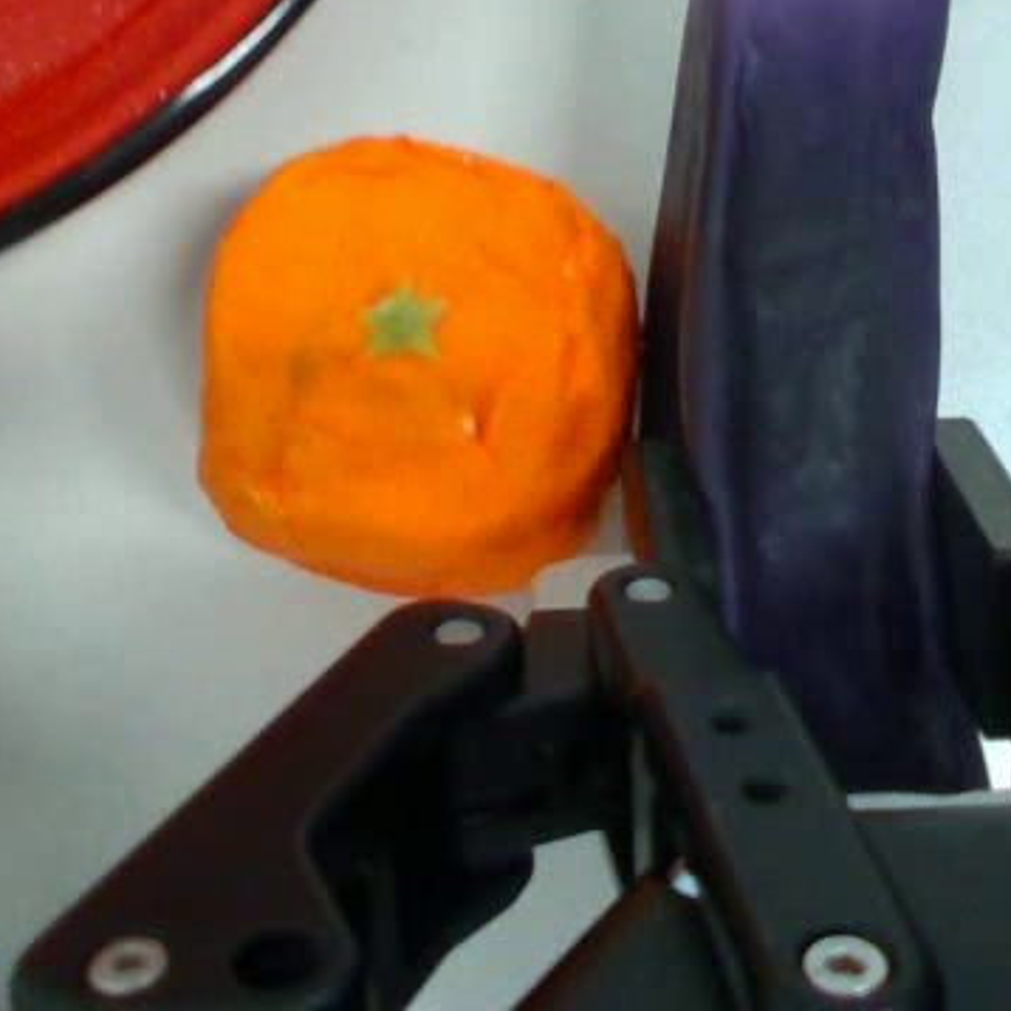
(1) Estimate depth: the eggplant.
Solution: 18.3 centimetres
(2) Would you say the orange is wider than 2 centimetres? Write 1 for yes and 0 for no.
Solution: 1
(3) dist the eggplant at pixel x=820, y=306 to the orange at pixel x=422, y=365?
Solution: 4.5 centimetres
